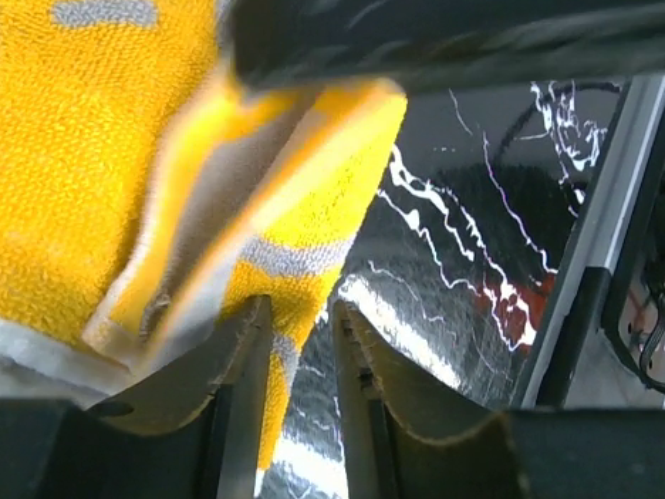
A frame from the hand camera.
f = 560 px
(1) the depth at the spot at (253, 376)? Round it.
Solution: ~12 cm.
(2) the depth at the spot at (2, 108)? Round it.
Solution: ~10 cm.
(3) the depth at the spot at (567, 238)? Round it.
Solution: ~29 cm.
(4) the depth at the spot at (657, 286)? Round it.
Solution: ~34 cm.
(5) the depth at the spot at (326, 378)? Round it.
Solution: ~18 cm.
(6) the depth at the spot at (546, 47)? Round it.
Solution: ~7 cm.
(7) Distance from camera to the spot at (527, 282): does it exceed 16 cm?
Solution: Yes.
